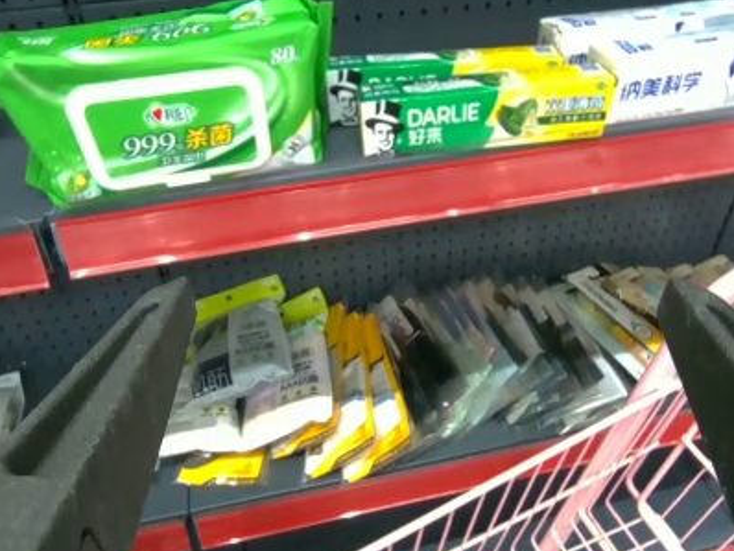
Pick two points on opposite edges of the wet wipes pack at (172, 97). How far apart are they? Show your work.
Real size: about 18.7 cm
Edges: (13, 122), (324, 75)
Size in pixels = sqrt((324 - 13)^2 + (122 - 75)^2) = 315 px
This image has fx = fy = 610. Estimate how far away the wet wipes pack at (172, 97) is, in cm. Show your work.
Depth = focal length * real size / size in pixels = 610 * 18.7 / 315 = 36.2 cm
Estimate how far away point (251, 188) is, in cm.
40.6
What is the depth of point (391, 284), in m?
0.89
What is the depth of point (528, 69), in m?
0.44
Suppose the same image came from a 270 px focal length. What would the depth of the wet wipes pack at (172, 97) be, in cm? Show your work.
Depth = focal length * real size / size in pixels = 270 * 18.7 / 315 = 16.0 cm
